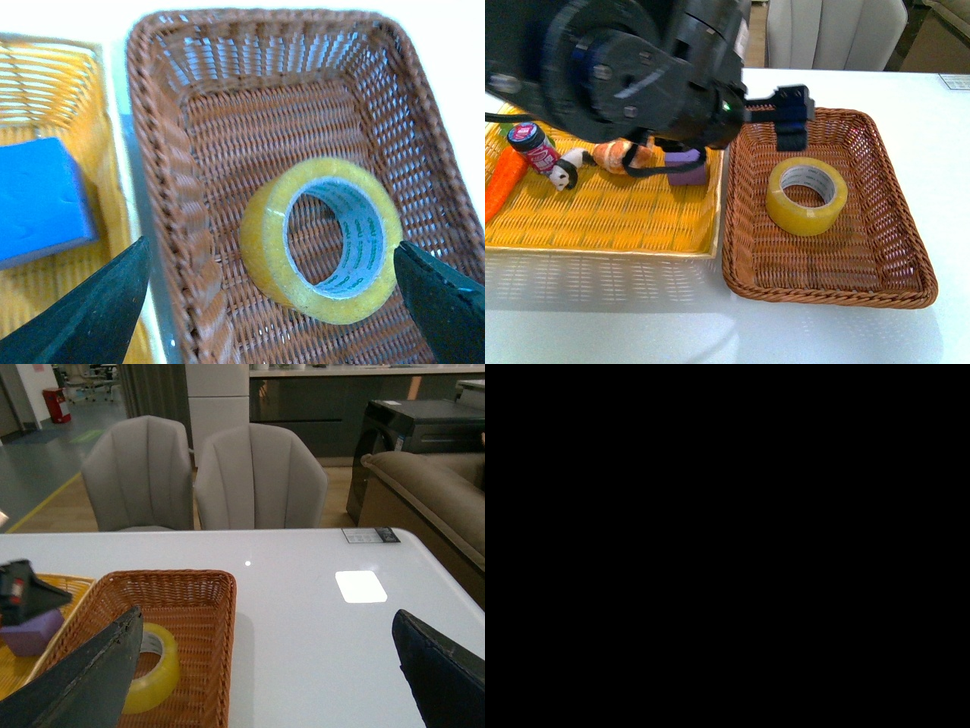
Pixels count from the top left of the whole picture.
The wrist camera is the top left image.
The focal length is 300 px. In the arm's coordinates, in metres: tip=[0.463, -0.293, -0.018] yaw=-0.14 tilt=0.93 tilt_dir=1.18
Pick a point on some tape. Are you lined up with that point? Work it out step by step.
Tape: pixel (323, 242)
Going straight down, the gripper lands at: (205, 272)
Offset right in the picture ≈ 0.107 m
Offset up in the picture ≈ 0.030 m
Picture right, in the arm's axes = (cos(yaw), sin(yaw)) = (cos(-0.14), sin(-0.14)) = (0.990, -0.140)
Picture up, in the arm's axes = (-sin(yaw), cos(yaw)) = (0.140, 0.990)
Move = offset right · picture right + offset up · picture up = 0.107 · (0.990, -0.140) + 0.030 · (0.140, 0.990) = (0.110, 0.015) m
Goal = tip + move = (0.463, -0.293) + (0.110, 0.015) = (0.573, -0.278) m
Length of the move = √(0.110² + 0.015²) = 0.111 m
Lined up (within 0.02 m)? 0.111 ≥ 0.02, so no
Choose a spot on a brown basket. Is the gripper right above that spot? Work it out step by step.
Brown basket: pixel (196, 113)
Going straight down, the gripper lands at: (205, 272)
Offset right in the picture ≈ -0.008 m
Offset up in the picture ≈ 0.129 m
Picture right, in the arm's axes = (cos(yaw), sin(yaw)) = (cos(-0.14), sin(-0.14)) = (0.990, -0.140)
Picture up, in the arm's axes = (-sin(yaw), cos(yaw)) = (0.140, 0.990)
Move = offset right · picture right + offset up · picture up = -0.008 · (0.990, -0.140) + 0.129 · (0.140, 0.990) = (0.010, 0.129) m
Goal = tip + move = (0.463, -0.293) + (0.010, 0.129) = (0.473, -0.164) m
Length of the move = √(0.010² + 0.129²) = 0.129 m
Lined up (within 0.02 m)? 0.129 ≥ 0.02, so no
